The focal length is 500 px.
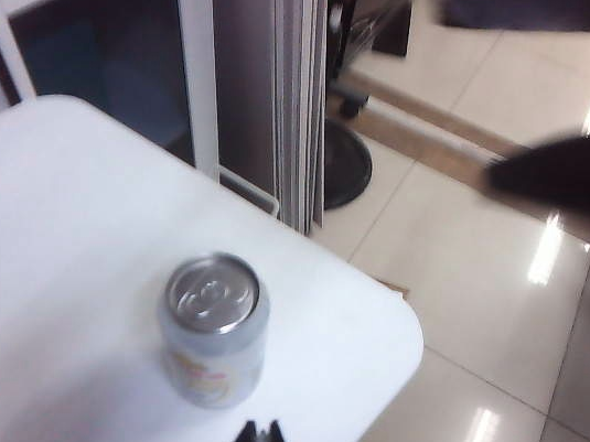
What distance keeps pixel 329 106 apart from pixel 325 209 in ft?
1.53

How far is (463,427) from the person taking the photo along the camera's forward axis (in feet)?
3.75

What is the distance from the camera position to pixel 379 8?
2.04 meters

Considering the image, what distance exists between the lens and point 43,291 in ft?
1.32

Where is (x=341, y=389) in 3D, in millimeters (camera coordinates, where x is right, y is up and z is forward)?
(35, -128, 375)

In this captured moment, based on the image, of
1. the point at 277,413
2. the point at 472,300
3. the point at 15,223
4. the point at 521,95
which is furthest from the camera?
the point at 521,95

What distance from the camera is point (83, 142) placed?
0.50 m

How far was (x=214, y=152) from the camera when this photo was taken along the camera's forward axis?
104.6 centimetres

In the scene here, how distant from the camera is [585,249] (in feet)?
4.90

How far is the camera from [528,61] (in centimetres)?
202.4

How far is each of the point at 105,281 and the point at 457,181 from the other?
1.39 meters

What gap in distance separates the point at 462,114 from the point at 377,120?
31.5cm

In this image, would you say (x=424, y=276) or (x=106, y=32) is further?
(x=424, y=276)

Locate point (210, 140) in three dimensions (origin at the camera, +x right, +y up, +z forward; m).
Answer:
(-0.169, 0.160, 1.009)

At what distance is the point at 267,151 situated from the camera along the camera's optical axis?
1061mm

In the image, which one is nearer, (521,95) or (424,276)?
(424,276)

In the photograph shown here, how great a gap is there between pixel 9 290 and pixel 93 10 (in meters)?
0.39

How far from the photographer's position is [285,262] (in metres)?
0.44

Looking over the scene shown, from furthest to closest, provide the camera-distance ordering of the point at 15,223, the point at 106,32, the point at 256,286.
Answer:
the point at 106,32 > the point at 15,223 > the point at 256,286

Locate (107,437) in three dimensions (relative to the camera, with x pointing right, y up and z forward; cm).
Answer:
(-12.7, -14.7, 34.1)

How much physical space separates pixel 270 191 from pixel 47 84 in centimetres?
59.9

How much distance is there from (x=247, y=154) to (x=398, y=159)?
2.320ft

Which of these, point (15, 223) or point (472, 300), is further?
point (472, 300)
